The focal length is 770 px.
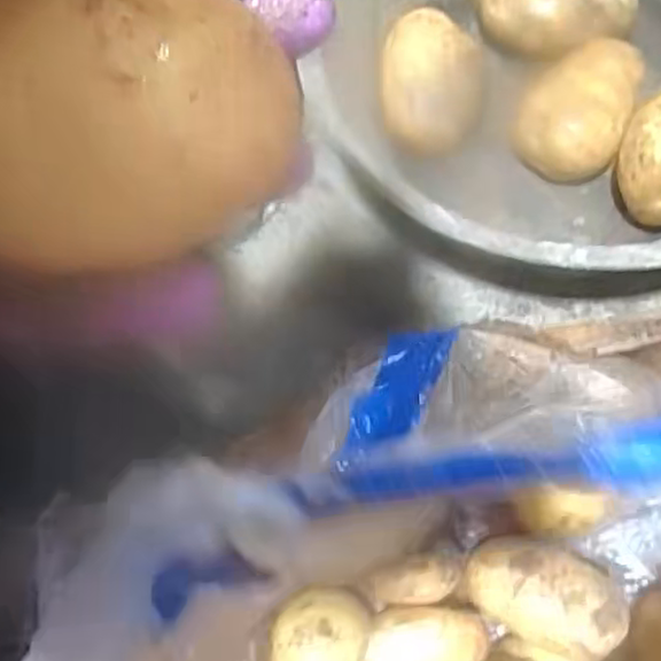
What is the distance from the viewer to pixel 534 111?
1.967 feet

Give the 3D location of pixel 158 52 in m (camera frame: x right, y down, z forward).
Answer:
(-0.027, -0.045, 0.129)

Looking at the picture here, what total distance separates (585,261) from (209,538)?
305mm

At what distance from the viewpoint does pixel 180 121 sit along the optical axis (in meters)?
0.13

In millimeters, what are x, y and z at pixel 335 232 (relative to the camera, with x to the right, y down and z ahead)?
(8, -84, 667)

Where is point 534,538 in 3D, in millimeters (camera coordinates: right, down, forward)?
(140, 141, 512)

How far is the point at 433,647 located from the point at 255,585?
0.750ft

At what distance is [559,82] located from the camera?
0.60 meters

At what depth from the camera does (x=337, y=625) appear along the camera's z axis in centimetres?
51.6

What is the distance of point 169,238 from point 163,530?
6.48 inches

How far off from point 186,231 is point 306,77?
0.45m

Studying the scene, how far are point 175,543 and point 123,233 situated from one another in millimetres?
166

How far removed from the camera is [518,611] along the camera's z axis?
0.49 meters

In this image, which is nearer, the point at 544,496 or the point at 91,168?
the point at 91,168

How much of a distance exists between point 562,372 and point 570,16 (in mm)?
407

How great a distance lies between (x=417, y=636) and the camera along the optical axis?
1.549ft

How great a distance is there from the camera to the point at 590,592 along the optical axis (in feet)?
1.57

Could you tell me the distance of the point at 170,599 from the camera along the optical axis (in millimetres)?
284

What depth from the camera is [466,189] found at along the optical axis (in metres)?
0.66
